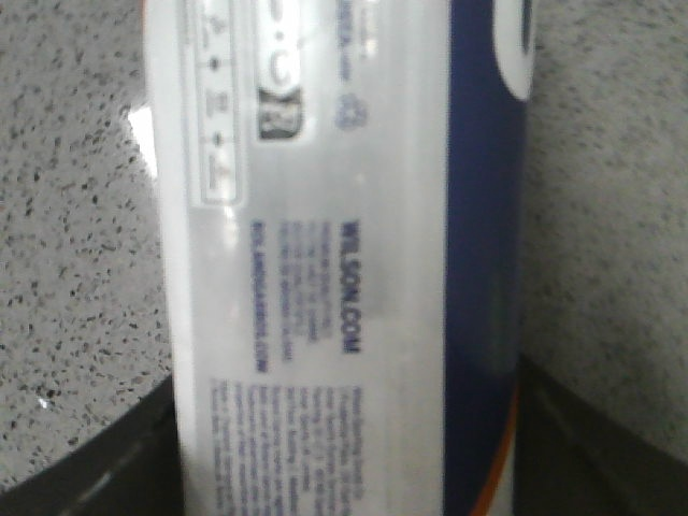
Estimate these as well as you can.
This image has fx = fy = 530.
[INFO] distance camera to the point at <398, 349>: 8.4 centimetres
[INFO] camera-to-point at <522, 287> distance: 17.7 centimetres
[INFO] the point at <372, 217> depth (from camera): 8.1 centimetres
